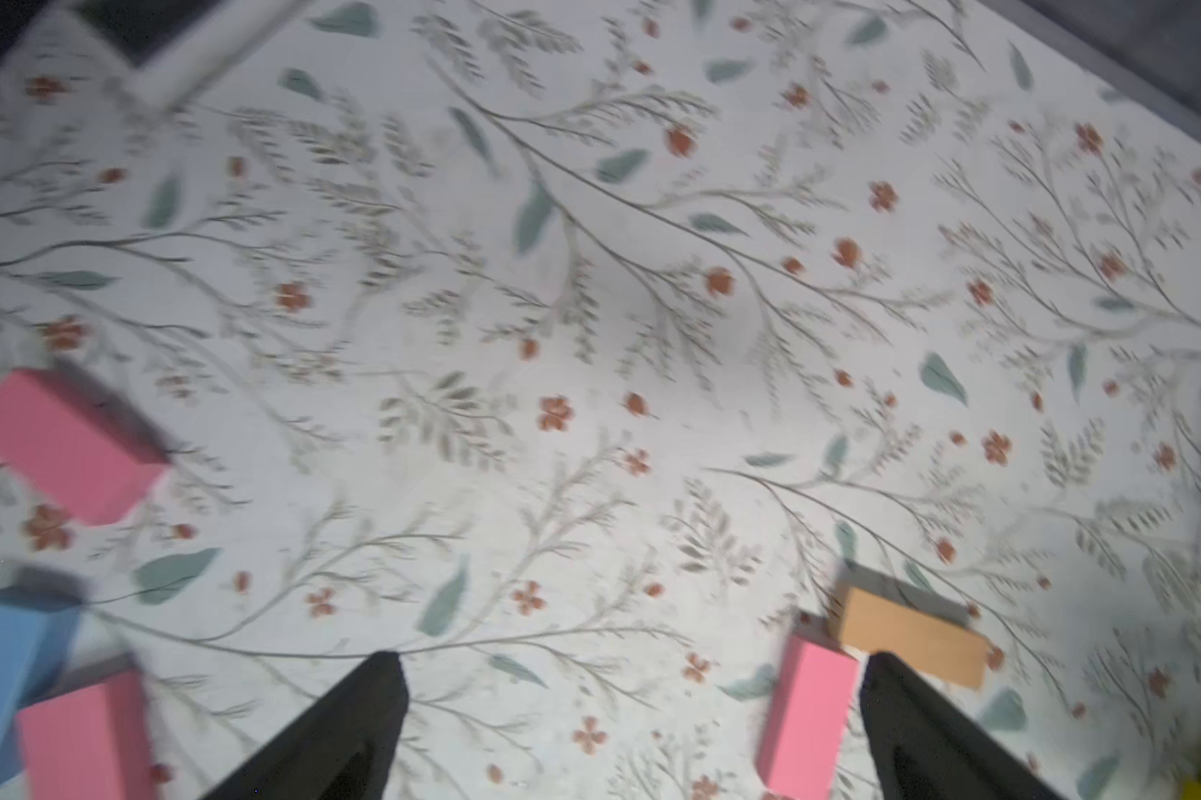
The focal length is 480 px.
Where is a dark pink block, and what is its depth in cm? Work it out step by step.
Location: (814, 694)
Edges: (770, 710), (844, 730)
Size in the image = sqrt((844 - 770)^2 + (730 - 710)^2) = 77 px
Real size: about 3.3 cm
Distance from the camera = focal length * real size / size in the image = 480 * 3.3 / 77 = 20.6 cm
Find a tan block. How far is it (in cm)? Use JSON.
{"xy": [943, 649], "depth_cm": 22.6}
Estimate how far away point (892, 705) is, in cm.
8.5
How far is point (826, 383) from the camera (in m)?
0.249
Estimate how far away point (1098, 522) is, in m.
0.260
